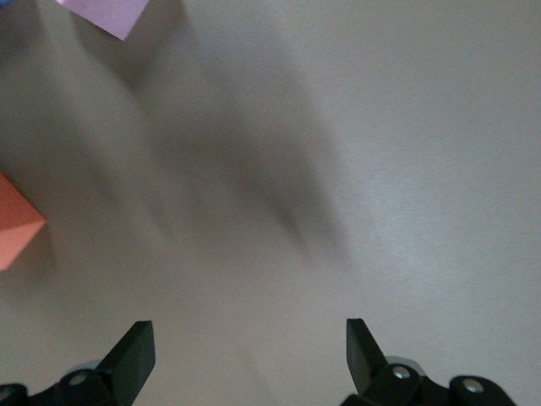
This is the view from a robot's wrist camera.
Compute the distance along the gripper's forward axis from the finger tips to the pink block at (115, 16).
roughly 7 centimeters
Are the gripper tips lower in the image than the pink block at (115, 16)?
yes
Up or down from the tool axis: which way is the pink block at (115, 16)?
up
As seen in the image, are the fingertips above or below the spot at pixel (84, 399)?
above
